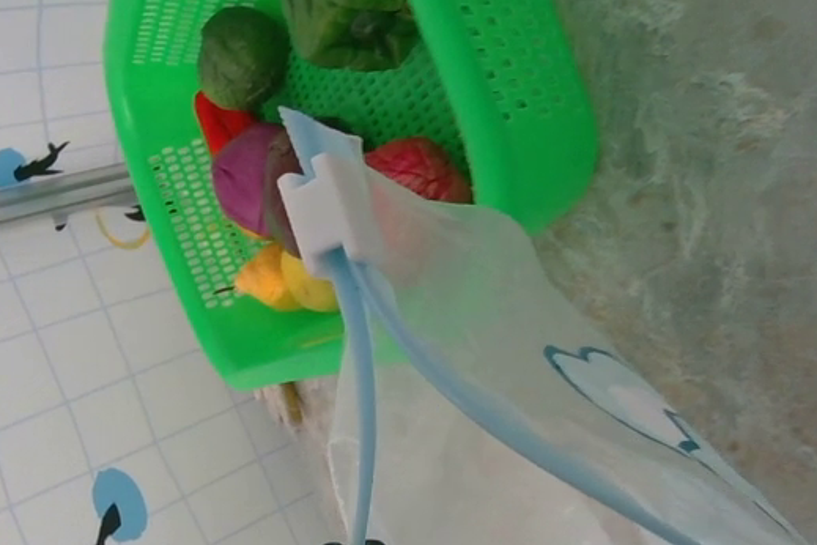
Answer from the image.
How wide should I open the fingers to get around the food at column 246, row 46? (in centimeters) Round it.
Answer:
6
Work out how far the food at column 246, row 46 is from the camera's viewpoint. (in centimeters) Round it.
Answer:
38
Please compute the straight-line distance between the food at column 246, row 46 and the green basket at column 490, row 88. (in centimeters) Round it.
Answer:
25
